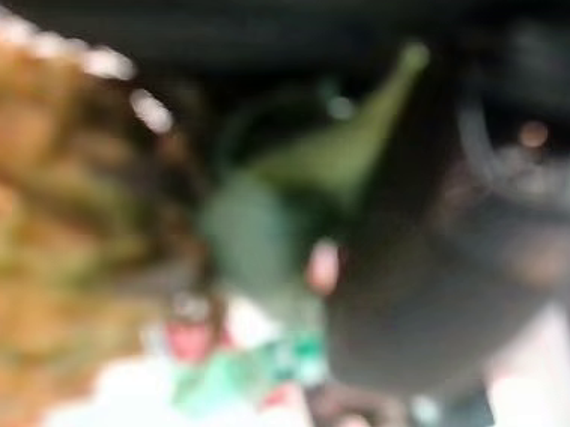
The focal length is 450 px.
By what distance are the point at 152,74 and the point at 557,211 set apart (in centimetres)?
5.6

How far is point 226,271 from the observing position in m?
0.111

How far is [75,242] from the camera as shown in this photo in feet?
0.339

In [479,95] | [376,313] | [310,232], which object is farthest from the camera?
[310,232]

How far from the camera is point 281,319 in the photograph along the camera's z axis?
0.114 metres

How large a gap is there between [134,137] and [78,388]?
0.068 m

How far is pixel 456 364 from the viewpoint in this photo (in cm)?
7.2

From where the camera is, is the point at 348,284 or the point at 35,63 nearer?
the point at 348,284

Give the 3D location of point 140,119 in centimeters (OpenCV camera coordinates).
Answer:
(-3.2, -2.1, 10.7)

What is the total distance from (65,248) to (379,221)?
0.071 m

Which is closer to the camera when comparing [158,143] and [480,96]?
[480,96]

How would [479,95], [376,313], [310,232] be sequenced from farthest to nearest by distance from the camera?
[310,232]
[376,313]
[479,95]

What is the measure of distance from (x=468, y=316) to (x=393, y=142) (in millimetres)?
27

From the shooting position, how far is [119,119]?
107mm

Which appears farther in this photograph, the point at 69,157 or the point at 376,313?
the point at 69,157

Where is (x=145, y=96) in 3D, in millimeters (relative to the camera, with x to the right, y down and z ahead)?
(-31, -26, 106)

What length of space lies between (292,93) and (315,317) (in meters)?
0.056

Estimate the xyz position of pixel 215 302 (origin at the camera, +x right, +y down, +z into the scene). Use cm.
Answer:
(-1.7, 2.2, 11.5)

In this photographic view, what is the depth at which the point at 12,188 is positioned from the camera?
99 mm

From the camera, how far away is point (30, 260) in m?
0.102

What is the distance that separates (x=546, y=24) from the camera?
4.9cm

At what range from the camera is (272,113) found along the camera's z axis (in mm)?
90

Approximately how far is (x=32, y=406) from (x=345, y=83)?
0.111 m
